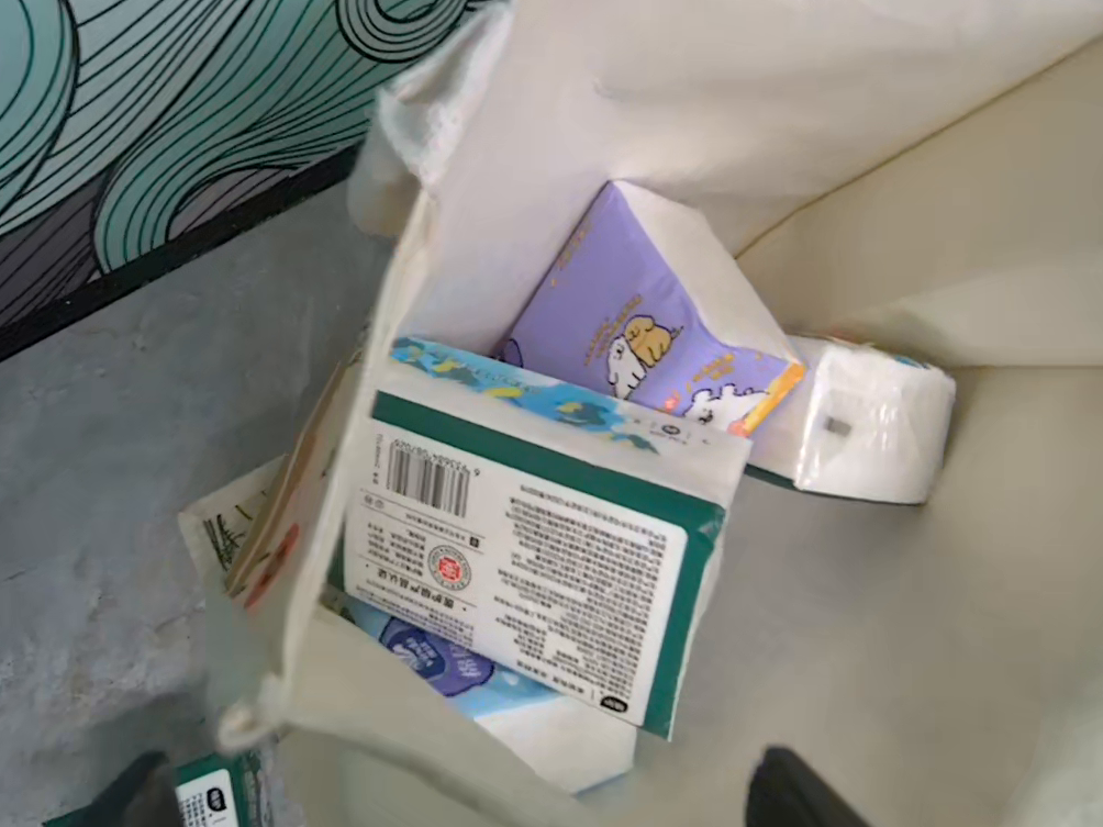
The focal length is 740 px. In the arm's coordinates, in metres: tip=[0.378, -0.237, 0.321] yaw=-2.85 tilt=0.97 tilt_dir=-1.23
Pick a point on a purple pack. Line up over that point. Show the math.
Purple pack: pixel (643, 321)
Going straight down, the gripper lands at: (515, 781)
Error right in the picture ≈ 0.046 m
Error up in the picture ≈ 0.107 m
Picture right, in the arm's axes = (cos(yaw), sin(yaw)) = (cos(-2.85), sin(-2.85)) = (-0.958, -0.287)
Picture up, in the arm's axes = (-sin(yaw), cos(yaw)) = (0.287, -0.958)
Move = error right × picture right + error up × picture up = 0.046 × (-0.958, -0.287) + 0.107 × (0.287, -0.958) = (-0.013, -0.116) m
New position = tip + move = (0.378, -0.237) + (-0.013, -0.116) = (0.365, -0.353) m
Length of the move = √((-0.013)² + (-0.116)²) = 0.117 m
Already lined up (within 0.02 m)? 0.117 ≥ 0.02, so no
